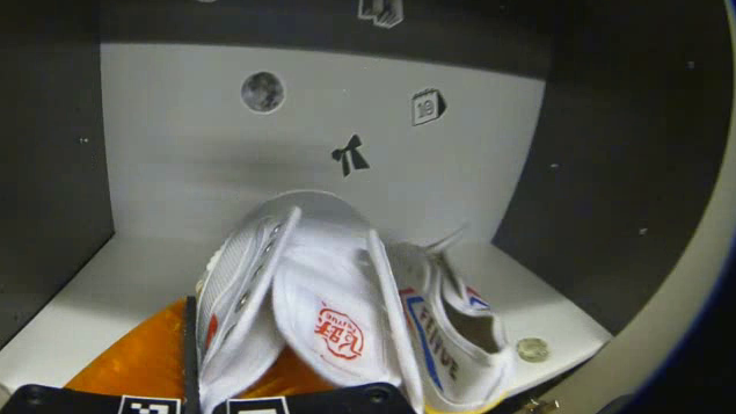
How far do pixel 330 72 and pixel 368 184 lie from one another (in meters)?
0.133

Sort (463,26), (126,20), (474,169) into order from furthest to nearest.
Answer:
1. (474,169)
2. (463,26)
3. (126,20)

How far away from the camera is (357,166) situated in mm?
359

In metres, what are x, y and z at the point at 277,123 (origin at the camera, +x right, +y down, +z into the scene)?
(-0.078, -0.083, 0.309)

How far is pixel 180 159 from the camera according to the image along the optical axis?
11.85 inches

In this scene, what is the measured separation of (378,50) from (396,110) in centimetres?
6.5

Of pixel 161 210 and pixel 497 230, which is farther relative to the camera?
pixel 497 230

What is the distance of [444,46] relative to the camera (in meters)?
0.314

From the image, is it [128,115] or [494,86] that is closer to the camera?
[128,115]

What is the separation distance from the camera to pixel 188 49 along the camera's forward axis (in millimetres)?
246

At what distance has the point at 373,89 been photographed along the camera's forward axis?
12.51 inches

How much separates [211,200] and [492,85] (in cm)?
31.3

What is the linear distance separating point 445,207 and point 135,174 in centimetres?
33.6

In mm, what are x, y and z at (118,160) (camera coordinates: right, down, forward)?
(-228, -44, 284)

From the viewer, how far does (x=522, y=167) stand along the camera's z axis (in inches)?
16.96

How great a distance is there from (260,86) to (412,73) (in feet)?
0.457

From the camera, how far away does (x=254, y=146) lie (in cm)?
31.6

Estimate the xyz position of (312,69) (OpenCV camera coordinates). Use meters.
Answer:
(-0.042, -0.131, 0.291)

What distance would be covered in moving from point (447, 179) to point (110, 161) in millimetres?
348

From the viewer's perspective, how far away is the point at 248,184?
1.109 feet

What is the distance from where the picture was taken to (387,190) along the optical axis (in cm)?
38.8

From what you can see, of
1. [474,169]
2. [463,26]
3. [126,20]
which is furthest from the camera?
[474,169]
